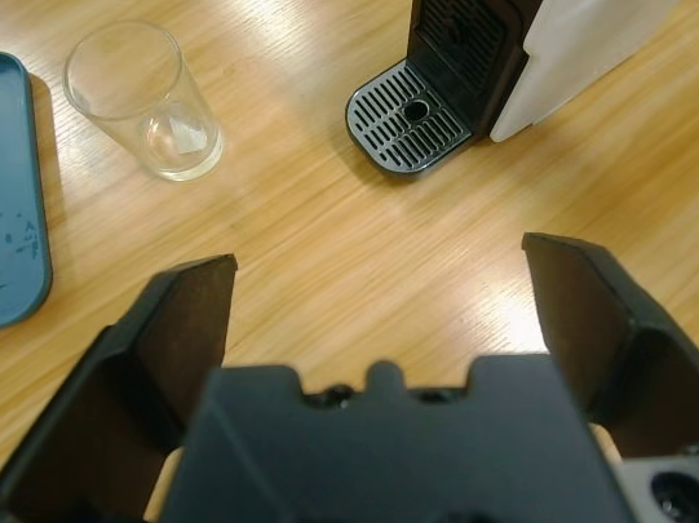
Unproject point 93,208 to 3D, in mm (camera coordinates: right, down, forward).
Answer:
(-196, -40, 311)

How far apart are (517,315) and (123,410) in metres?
0.262

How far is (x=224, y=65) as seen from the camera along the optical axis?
0.341 meters

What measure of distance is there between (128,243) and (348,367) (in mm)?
191

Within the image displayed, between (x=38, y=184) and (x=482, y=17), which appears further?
(x=38, y=184)

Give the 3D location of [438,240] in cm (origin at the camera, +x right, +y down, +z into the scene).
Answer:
(6.9, -1.6, 29.4)

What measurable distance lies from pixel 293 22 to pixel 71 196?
233mm

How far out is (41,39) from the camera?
13.95 inches

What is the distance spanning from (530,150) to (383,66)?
0.143 meters

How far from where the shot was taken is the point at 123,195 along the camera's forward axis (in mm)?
313

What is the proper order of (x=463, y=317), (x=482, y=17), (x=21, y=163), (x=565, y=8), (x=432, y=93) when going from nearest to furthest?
(x=565, y=8) < (x=482, y=17) < (x=463, y=317) < (x=432, y=93) < (x=21, y=163)

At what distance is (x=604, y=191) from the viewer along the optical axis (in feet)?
0.980

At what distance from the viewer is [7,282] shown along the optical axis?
0.297 m

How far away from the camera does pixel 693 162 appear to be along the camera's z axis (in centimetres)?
30.3

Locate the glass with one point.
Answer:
(147, 97)

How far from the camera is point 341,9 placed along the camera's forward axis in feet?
1.158

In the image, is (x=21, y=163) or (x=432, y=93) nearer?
(x=432, y=93)

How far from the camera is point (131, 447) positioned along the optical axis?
77 millimetres
